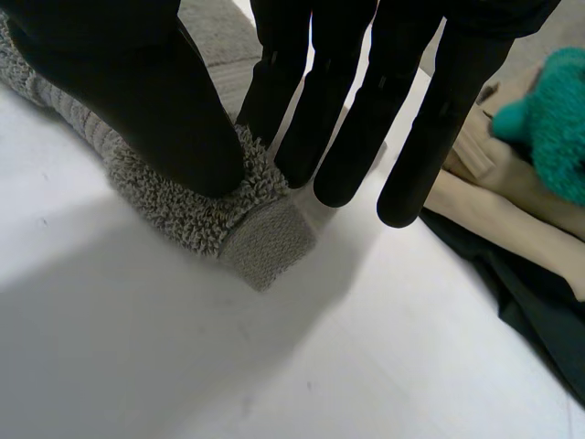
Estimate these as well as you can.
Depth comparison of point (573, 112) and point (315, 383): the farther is point (573, 112).
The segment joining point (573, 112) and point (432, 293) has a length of 11.3cm.
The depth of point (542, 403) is 18.6cm.
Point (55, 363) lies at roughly 9.1cm from the camera.
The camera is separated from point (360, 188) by 22.4cm.
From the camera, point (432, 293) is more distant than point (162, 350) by 9.0cm.
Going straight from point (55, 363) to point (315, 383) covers 8.0cm.
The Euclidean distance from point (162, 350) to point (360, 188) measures 15.5cm.
